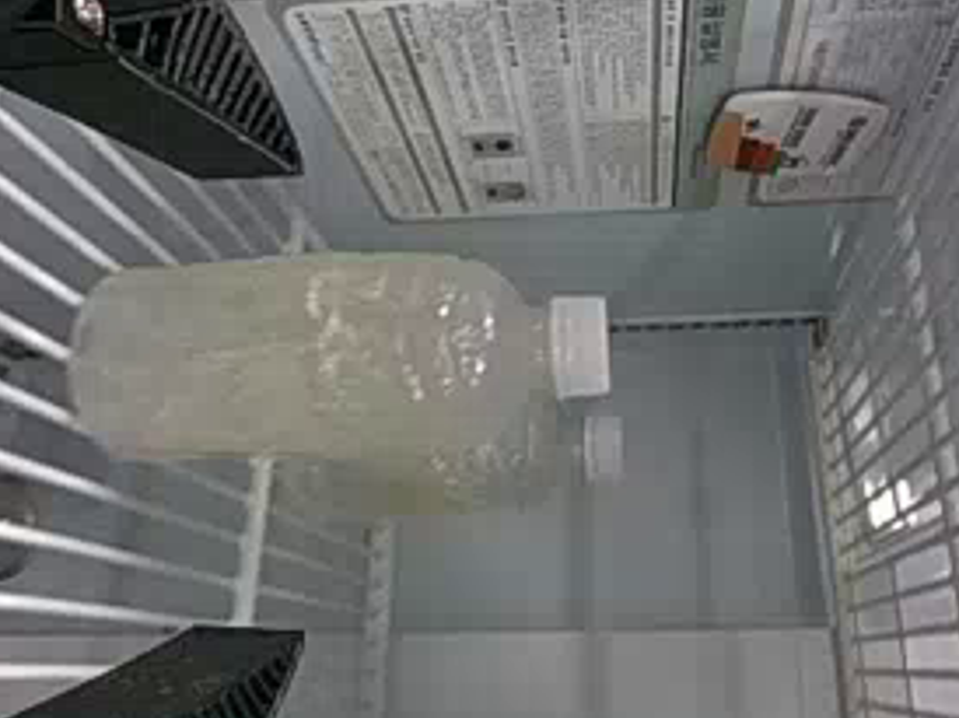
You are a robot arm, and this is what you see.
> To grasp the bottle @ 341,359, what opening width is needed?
Roughly 60 millimetres
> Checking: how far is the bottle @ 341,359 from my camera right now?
Roughly 211 millimetres
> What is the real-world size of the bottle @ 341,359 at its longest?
Roughly 157 millimetres
